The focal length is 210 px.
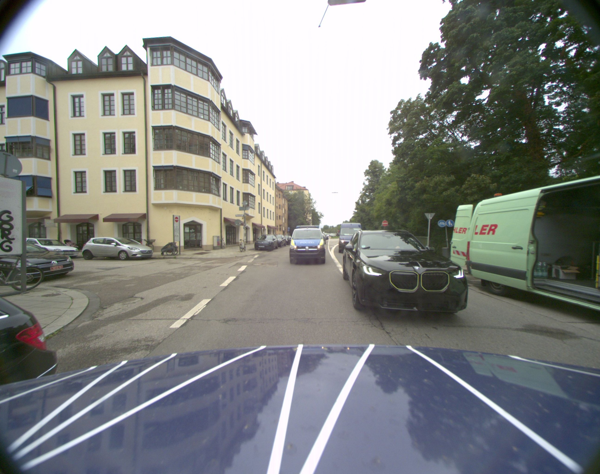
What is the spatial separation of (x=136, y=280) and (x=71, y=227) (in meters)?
17.0

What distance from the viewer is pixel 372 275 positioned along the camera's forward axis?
3823 millimetres

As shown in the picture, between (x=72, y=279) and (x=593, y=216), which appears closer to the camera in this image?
(x=593, y=216)

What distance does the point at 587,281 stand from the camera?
4.38 meters

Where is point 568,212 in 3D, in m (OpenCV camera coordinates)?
(5.89, -0.60, 4.65)

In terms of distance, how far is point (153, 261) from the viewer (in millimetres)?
14245

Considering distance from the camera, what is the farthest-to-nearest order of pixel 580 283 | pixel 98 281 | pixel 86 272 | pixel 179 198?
pixel 179 198 > pixel 86 272 > pixel 98 281 > pixel 580 283

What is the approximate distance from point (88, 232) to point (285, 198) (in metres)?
49.6

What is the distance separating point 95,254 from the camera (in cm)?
1307

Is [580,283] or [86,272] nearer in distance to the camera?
[580,283]

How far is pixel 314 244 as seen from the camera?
10.9 metres

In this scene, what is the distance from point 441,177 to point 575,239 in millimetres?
13477

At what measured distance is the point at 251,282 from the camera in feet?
24.5

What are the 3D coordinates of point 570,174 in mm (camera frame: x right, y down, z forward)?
(16949, -4080, 13271)

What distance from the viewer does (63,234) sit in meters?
18.1

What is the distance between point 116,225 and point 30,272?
14.7m

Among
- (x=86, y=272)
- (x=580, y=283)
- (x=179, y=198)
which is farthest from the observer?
(x=179, y=198)

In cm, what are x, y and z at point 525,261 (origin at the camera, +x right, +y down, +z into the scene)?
(476, 46, 448)

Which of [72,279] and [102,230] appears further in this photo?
[102,230]

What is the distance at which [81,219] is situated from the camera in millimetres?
17219

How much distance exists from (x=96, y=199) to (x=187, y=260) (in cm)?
1147

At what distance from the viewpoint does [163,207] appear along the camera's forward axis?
56.9 feet

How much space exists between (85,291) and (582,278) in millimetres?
13065
